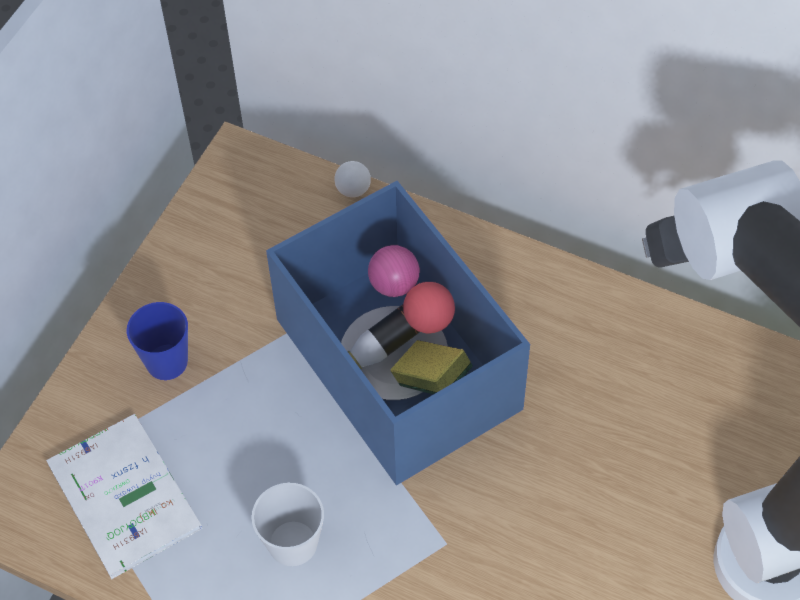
Is the camera closer to the spot at (704, 42) than to the ball seen at (352, 179)? Return JSON. -> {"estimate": true}
How far from the book seen at (124, 496) is the sponge seen at (430, 367), in cm? No need to be exact. Return JSON. -> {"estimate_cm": 42}
Tell me how far it is between the ball seen at (352, 179) and the spot at (486, 448). I need it in cm. No need to be exact. Return JSON. -> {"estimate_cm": 44}
Need depth of the sponge seen at (430, 367) from the camera. I need it in cm. No need to be exact. Return JSON. -> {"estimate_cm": 204}
In this photo, does the spot at (486, 448) lie less than 340 cm from the point the shot was taken from? Return JSON. -> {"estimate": true}
